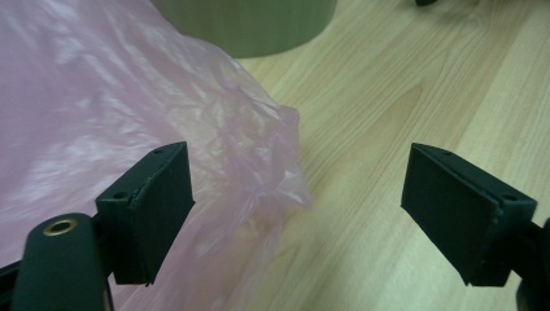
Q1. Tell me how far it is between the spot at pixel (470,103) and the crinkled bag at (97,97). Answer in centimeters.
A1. Roughly 26.1 centimetres in a straight line.

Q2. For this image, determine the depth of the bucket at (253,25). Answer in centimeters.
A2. I'd say 19.9 centimetres.

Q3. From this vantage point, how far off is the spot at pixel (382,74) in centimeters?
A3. Its depth is about 21.3 centimetres.

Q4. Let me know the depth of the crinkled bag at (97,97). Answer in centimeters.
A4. It's about 19.6 centimetres away.

